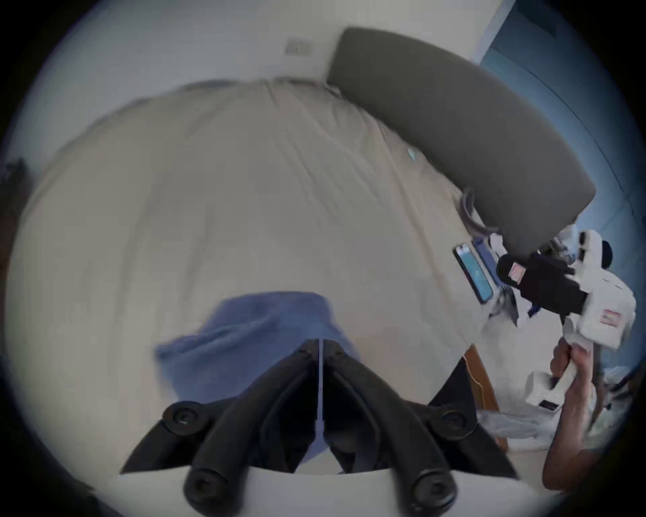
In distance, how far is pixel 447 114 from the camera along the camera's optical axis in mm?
503

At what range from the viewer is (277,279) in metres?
0.259

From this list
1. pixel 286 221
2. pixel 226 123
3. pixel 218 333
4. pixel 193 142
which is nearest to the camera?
pixel 218 333

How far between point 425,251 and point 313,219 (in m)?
0.248

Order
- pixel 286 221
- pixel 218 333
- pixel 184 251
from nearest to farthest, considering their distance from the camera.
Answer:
pixel 218 333 → pixel 184 251 → pixel 286 221

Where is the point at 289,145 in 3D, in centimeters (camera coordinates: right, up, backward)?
(-8.6, 29.0, -43.2)

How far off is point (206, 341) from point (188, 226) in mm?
181

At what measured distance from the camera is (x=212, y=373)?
18.1 centimetres

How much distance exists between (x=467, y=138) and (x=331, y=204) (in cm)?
64.1

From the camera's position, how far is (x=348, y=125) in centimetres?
61.6

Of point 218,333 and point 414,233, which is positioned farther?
point 414,233

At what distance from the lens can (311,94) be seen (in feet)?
2.548

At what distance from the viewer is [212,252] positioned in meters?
0.249

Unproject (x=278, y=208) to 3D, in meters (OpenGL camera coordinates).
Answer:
(-0.078, 0.089, -0.320)

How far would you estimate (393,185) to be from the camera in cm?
46.7

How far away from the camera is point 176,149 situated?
32.8cm

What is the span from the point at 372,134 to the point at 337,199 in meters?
0.473

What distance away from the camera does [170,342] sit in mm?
175

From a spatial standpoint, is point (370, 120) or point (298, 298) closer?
point (298, 298)

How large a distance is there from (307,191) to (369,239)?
0.154 meters

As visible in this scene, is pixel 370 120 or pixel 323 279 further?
pixel 370 120

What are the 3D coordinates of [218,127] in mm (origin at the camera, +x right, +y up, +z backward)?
(-298, 374, -408)

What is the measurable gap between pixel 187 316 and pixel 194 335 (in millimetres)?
27
